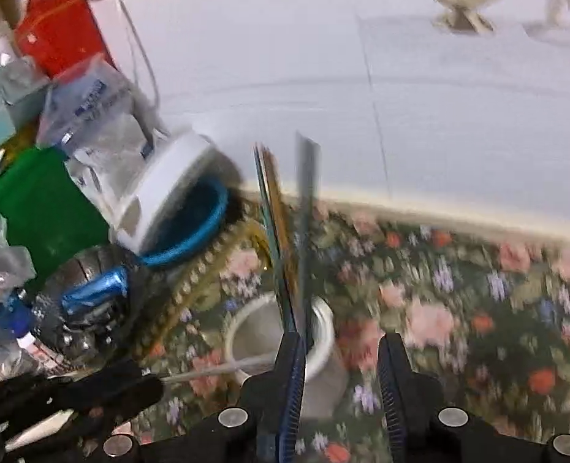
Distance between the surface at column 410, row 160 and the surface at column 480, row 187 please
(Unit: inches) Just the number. 3.3
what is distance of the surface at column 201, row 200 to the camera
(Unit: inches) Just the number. 23.8
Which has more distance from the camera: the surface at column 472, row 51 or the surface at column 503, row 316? surface at column 503, row 316
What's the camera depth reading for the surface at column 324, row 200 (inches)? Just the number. 19.9
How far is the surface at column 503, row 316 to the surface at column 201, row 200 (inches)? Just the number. 18.4
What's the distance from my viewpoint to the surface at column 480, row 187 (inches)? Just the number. 14.7
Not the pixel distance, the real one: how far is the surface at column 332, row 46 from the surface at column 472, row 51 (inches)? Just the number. 5.5
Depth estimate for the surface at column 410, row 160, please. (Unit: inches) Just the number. 15.8
